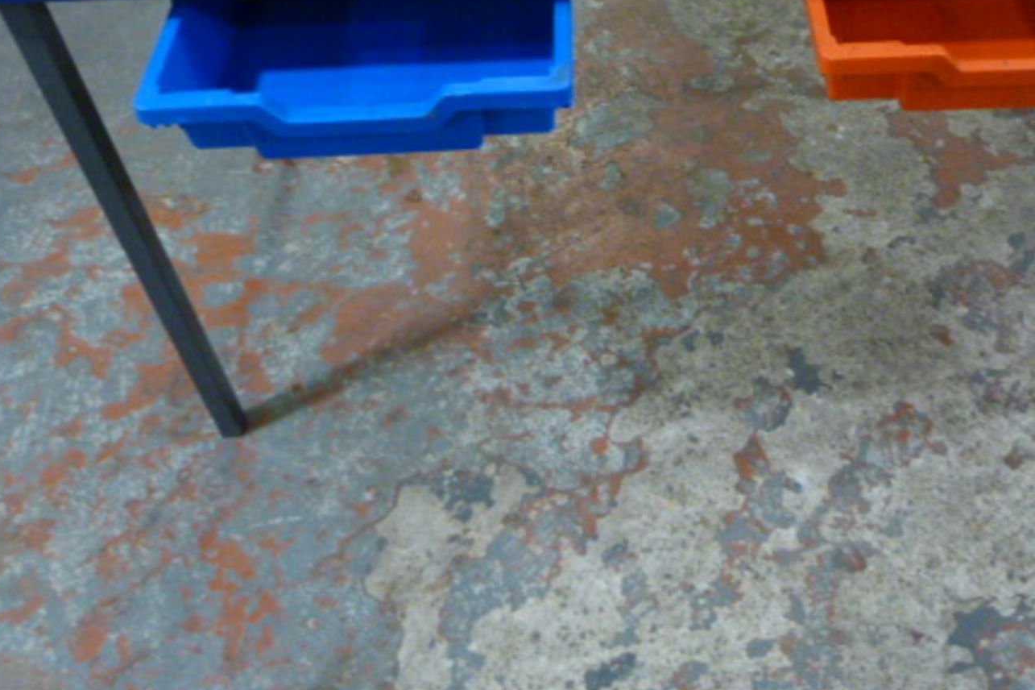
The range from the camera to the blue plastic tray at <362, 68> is 1146 mm.
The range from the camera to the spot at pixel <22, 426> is 1325 mm.
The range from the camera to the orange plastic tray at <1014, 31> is 1179 mm.
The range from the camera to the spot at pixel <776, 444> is 1301 mm.
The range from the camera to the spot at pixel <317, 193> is 1553 mm.
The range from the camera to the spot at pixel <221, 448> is 1312 mm.
